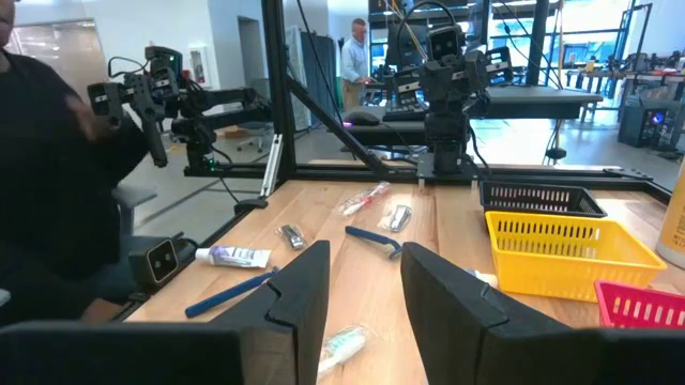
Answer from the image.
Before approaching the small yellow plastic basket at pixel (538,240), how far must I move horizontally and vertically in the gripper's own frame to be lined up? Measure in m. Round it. You'd move 0.24 metres to the right and 0.15 metres down.
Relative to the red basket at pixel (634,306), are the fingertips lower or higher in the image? The fingertips are higher in the image.
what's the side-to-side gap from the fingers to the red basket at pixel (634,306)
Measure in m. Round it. I'd say 0.24 metres to the right.
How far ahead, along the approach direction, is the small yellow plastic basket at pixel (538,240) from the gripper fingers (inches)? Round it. Estimated 12 inches.
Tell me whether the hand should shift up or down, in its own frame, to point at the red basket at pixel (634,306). To aim directly at the red basket at pixel (634,306), the end effector must shift, in its own frame, down.
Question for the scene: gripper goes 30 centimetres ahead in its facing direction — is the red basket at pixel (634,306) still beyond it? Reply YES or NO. NO
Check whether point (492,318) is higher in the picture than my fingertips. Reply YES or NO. NO.
